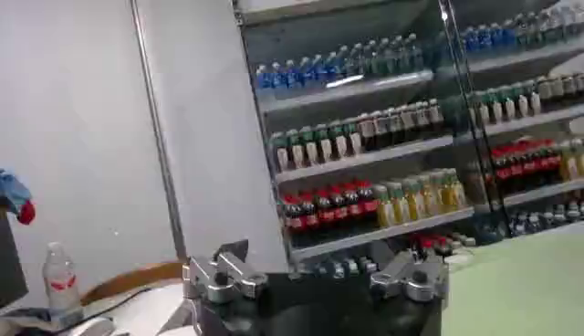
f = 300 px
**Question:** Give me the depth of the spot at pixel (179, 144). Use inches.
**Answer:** Around 75.6 in.

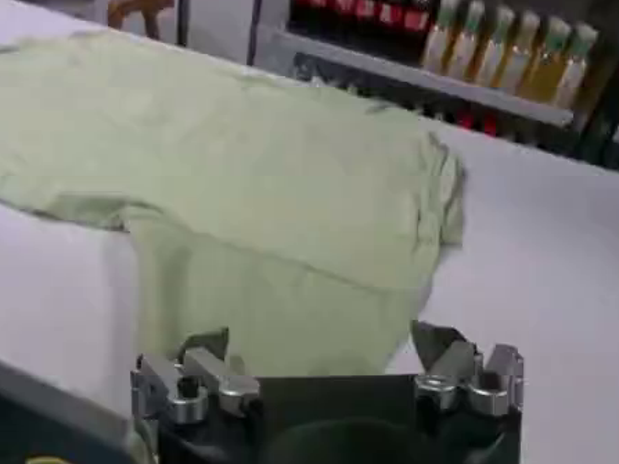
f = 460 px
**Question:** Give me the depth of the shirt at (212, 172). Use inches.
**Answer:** Around 15.7 in.

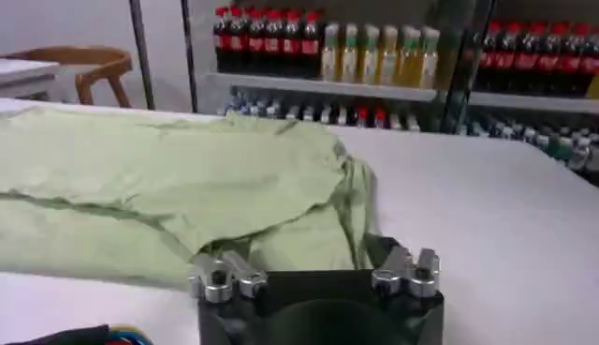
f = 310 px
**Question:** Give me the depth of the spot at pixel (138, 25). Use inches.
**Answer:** Around 69.5 in.

